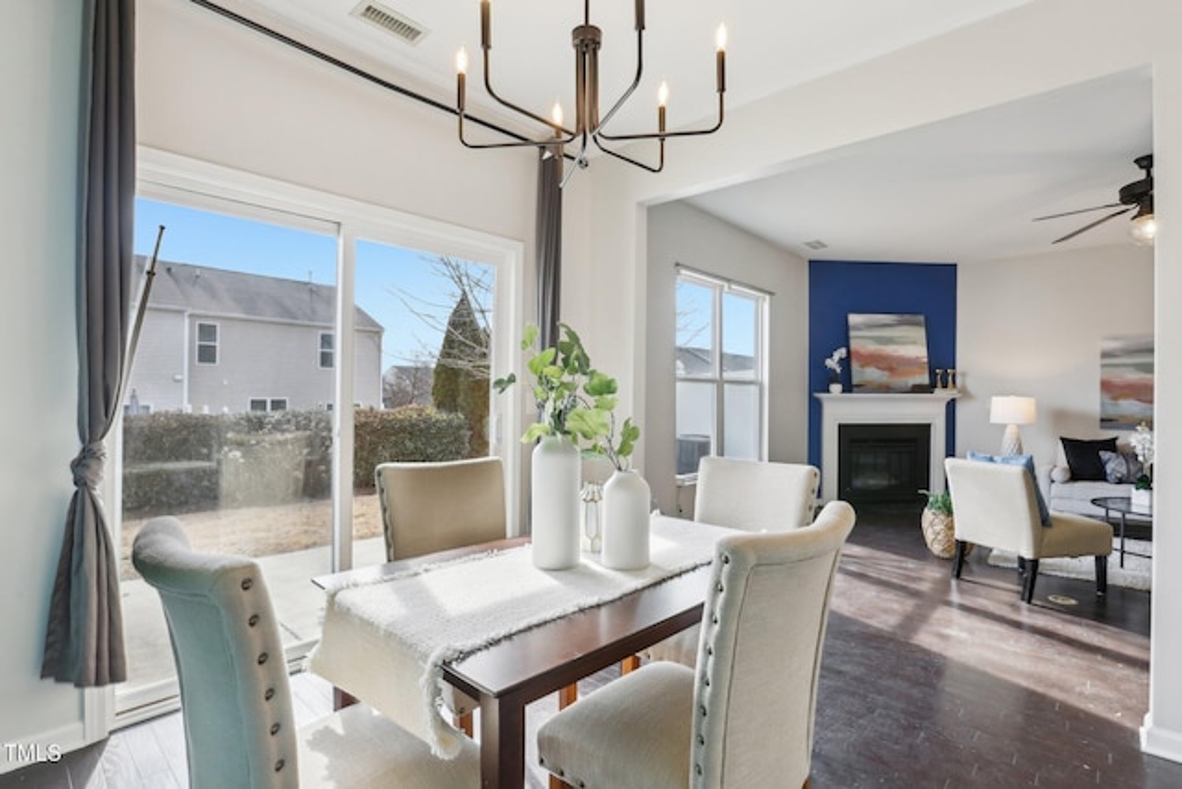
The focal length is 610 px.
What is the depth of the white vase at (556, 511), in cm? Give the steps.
Edge pixels: (556, 435), (556, 570)
Actual size ≈ 38.3 cm
Size in the image = 570 - 435 = 135 px
Depth = focal length · actual size / size in the image = 610 · 38.3 / 135 = 173.1 cm
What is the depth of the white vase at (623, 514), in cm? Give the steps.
Edge pixels: (626, 470), (626, 571)
Actual size ≈ 28.7 cm
Size in the image = 571 - 470 = 101 px
Depth = focal length · actual size / size in the image = 610 · 28.7 / 101 = 173.3 cm
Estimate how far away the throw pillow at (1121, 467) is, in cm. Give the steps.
Edge pixels: (1103, 466), (1141, 466)
Actual size ≈ 34.5 cm
Size in the image = 1141 - 1103 = 38 px
Depth = focal length · actual size / size in the image = 610 · 34.5 / 38 = 553.8 cm
